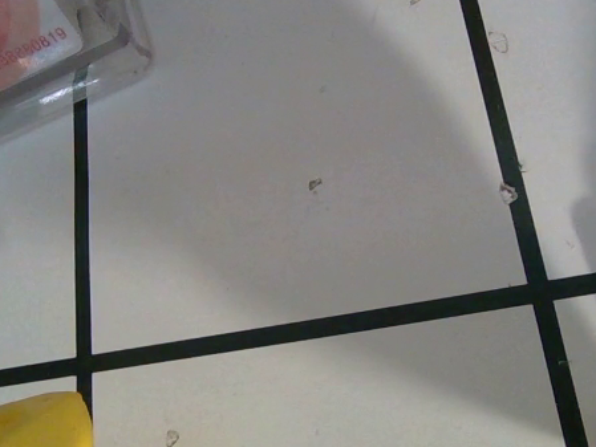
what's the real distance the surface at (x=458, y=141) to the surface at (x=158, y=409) ~3.4 inches.
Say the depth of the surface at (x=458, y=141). ~4.4 inches.
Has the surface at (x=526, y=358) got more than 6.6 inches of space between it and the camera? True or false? False.
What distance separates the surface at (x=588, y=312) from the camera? ~3.8 inches.
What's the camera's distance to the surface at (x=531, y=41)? ~4.4 inches.
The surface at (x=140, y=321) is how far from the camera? ~4.7 inches.
